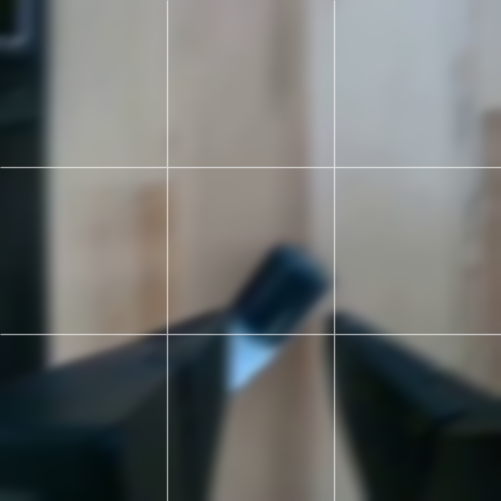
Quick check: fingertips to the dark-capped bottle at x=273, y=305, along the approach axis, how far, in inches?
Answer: 0.5
